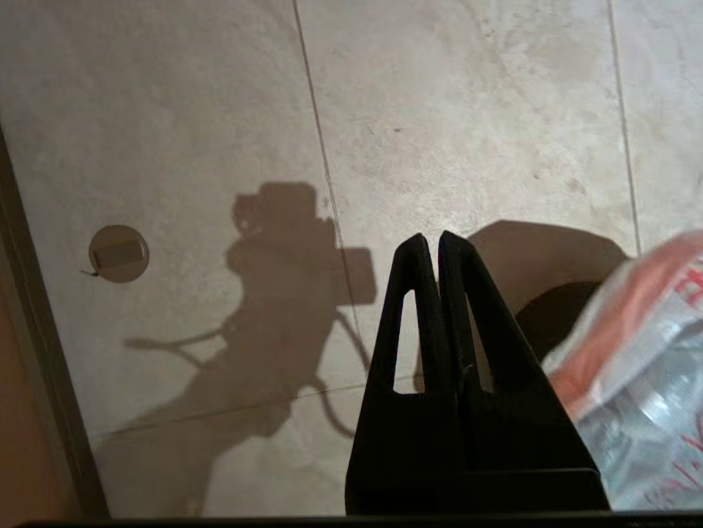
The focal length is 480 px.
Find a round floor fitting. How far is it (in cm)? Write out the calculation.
Pixel: (118, 254)
Edge pixels: (88, 254), (149, 254)
Size in pixels = 149 - 88 = 61 px
True size ≈ 6.1 cm
Depth = focal length · true size / size in pixels = 480 · 6.1 / 61 = 48.0 cm
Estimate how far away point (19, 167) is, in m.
0.472
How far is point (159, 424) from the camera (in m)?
0.505
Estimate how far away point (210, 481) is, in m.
0.514
